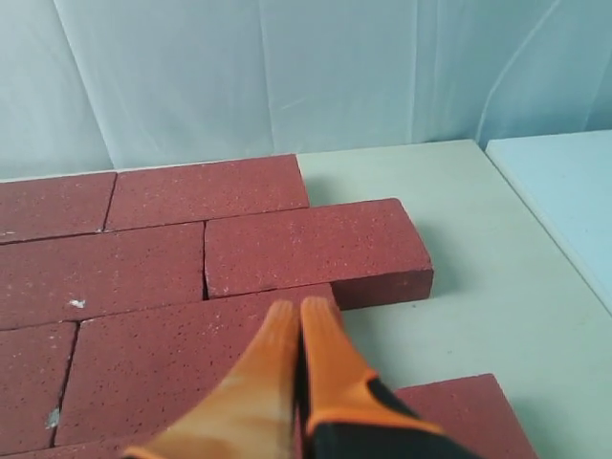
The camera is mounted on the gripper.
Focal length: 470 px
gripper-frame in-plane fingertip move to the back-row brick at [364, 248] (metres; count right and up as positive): (0.069, -0.142)
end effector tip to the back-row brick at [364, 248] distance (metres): 0.390
